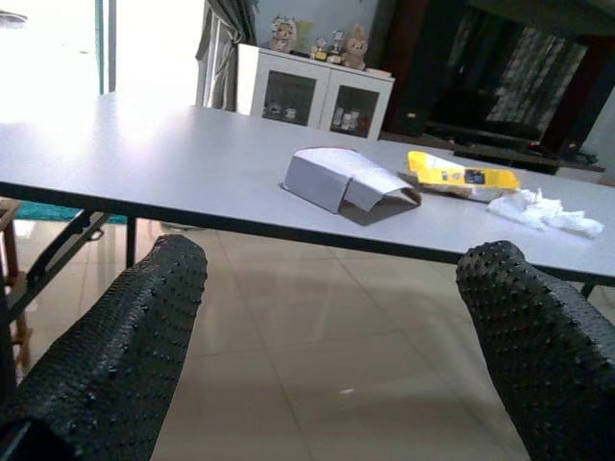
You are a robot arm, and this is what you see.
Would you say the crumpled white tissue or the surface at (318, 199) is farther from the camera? the crumpled white tissue
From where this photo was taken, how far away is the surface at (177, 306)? about 0.078 m
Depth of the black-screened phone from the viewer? not visible
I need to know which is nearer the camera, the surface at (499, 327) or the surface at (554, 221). the surface at (499, 327)
